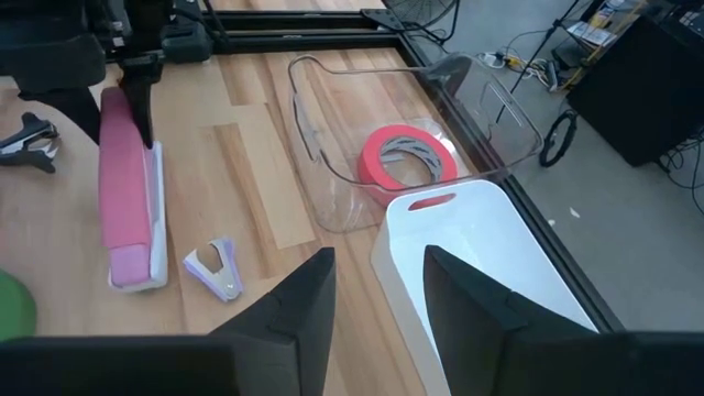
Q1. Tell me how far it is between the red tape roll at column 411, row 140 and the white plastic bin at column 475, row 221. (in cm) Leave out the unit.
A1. 13.1

